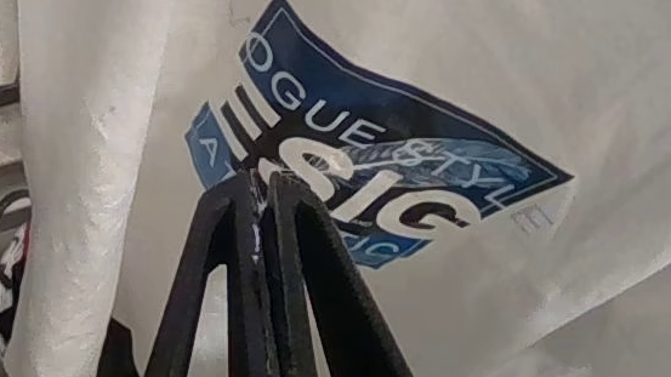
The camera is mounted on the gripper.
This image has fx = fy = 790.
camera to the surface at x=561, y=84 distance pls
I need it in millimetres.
271 millimetres
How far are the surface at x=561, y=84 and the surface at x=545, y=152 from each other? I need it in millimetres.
28 millimetres
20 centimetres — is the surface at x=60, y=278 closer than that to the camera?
no
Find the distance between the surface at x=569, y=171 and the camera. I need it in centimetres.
29.2 centimetres
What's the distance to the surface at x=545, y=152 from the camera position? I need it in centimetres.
29.0 centimetres
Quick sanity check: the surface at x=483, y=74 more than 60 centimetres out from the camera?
no
